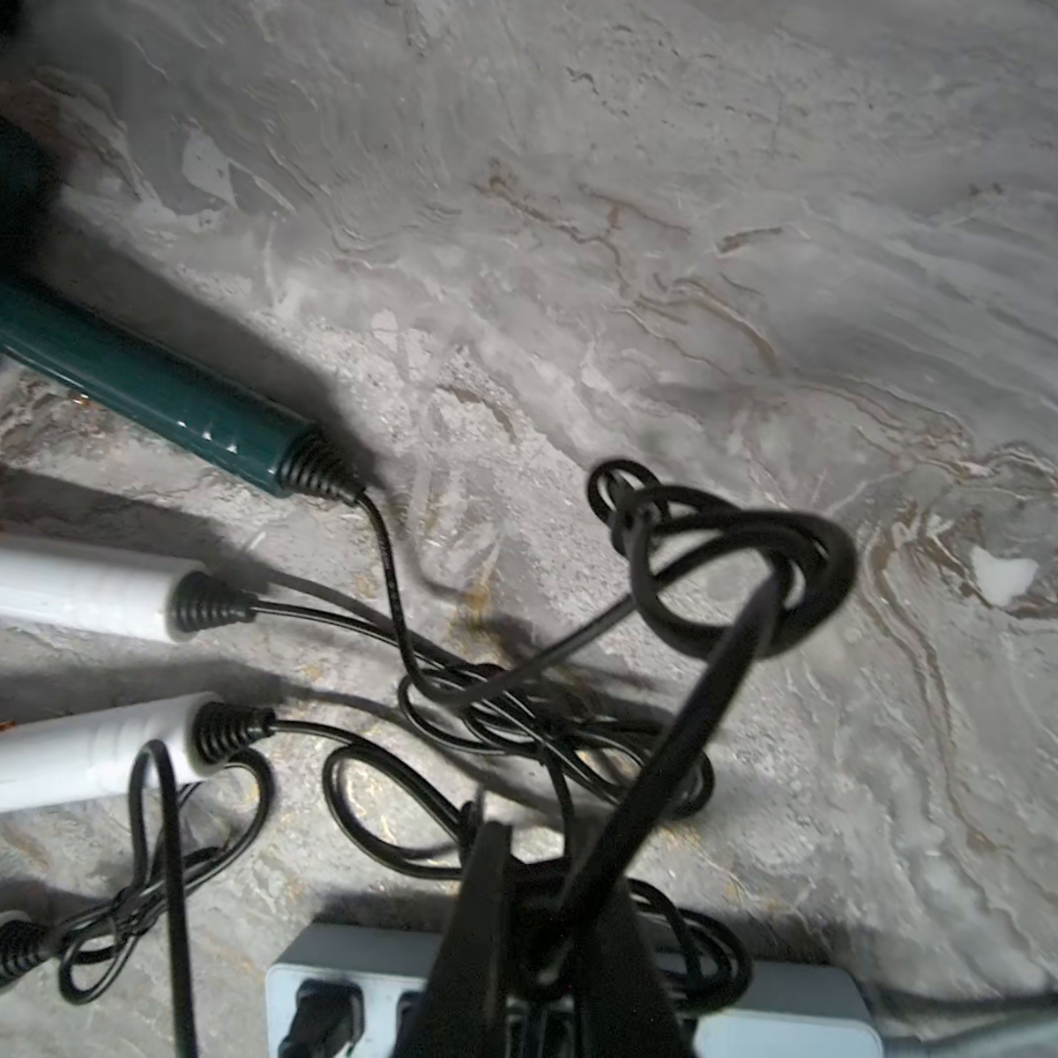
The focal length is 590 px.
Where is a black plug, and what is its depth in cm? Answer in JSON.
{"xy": [329, 1004], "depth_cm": 23.1}
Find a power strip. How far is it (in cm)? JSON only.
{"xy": [799, 1016], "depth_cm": 20.3}
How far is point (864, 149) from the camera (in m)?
0.218
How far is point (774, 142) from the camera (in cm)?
22.3
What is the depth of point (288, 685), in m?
0.263
